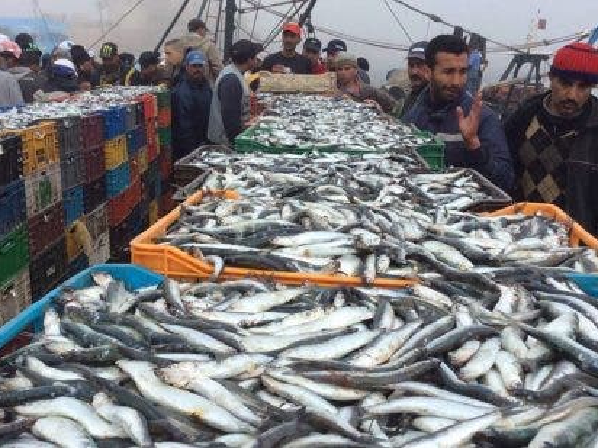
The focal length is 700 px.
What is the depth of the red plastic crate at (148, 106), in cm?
946.1
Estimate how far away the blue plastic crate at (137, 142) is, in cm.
863.7
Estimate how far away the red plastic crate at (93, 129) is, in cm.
694.1
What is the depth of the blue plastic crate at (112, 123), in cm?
764.6
